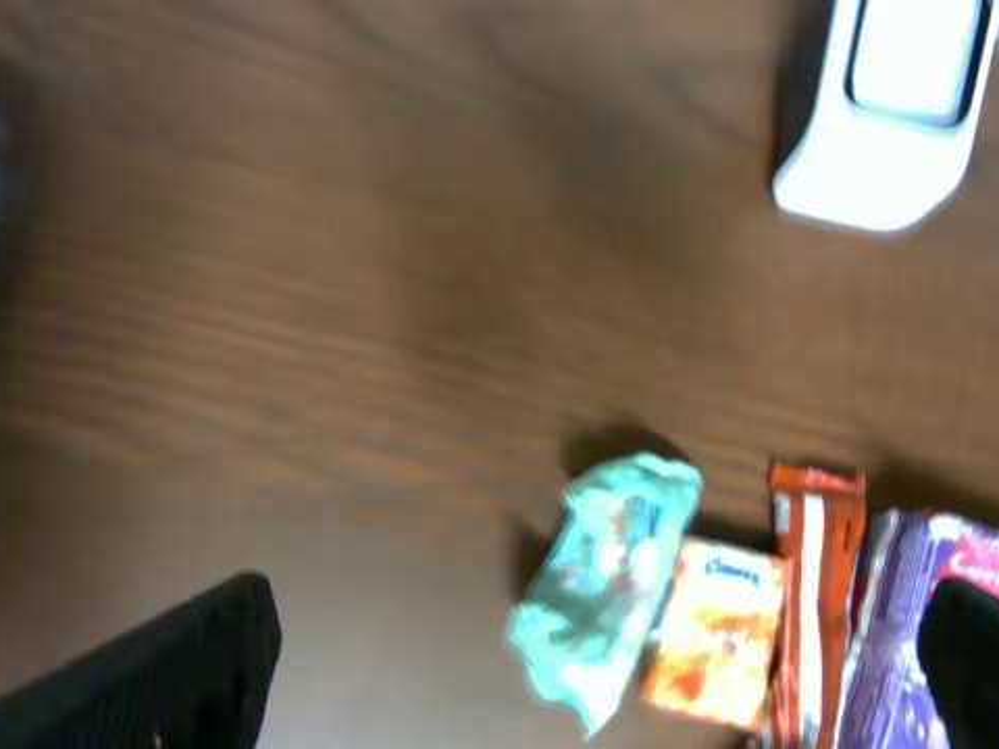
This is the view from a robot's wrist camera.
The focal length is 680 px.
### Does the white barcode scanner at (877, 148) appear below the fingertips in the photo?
no

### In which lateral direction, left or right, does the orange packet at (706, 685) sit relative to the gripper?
right

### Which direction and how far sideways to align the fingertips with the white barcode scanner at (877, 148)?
right 13.6 cm

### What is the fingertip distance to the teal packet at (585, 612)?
19.1 cm

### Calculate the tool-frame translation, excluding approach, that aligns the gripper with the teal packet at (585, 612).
left 0.3 cm; down 13.6 cm

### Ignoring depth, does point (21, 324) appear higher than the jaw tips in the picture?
yes

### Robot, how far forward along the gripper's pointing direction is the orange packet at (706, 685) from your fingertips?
12.8 cm

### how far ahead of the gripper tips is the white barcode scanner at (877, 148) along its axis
26.9 cm

